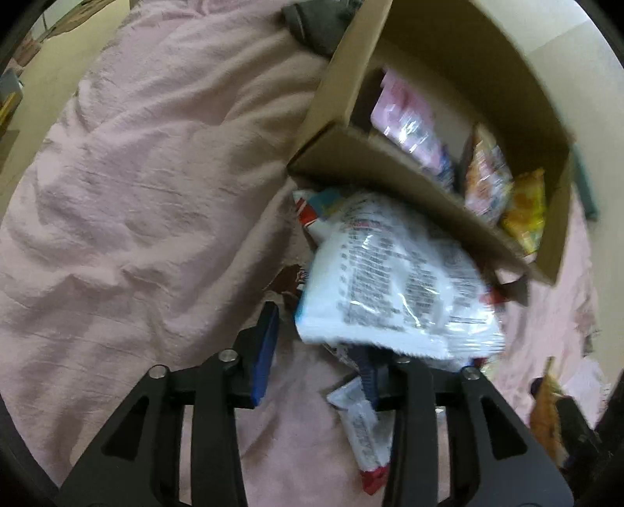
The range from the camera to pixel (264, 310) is 107mm.
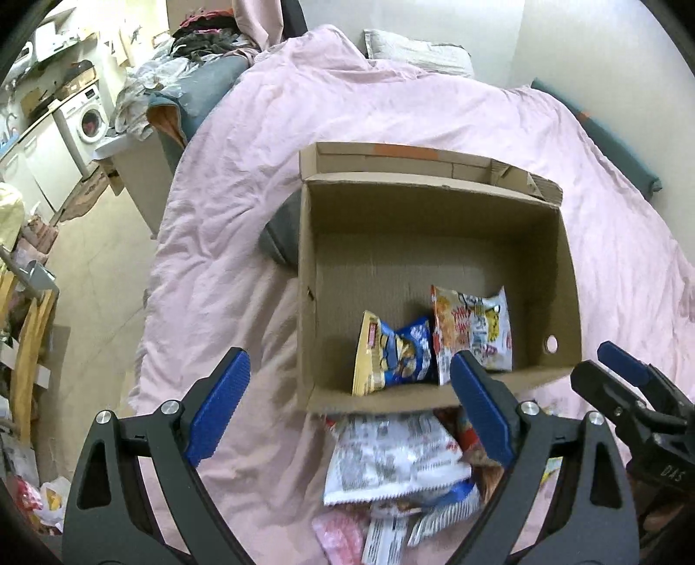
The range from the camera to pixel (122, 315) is 794mm.
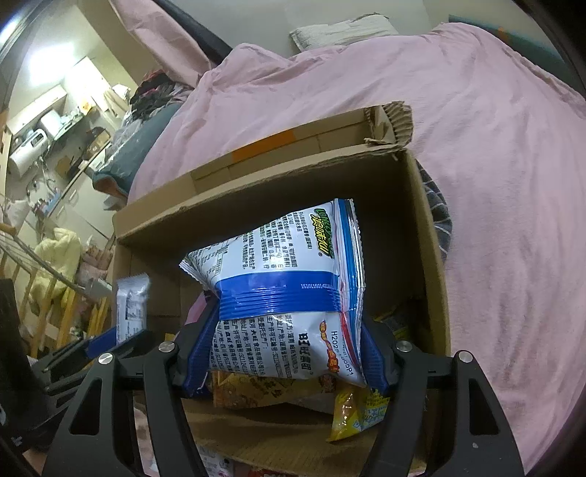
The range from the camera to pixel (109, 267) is 1723mm.
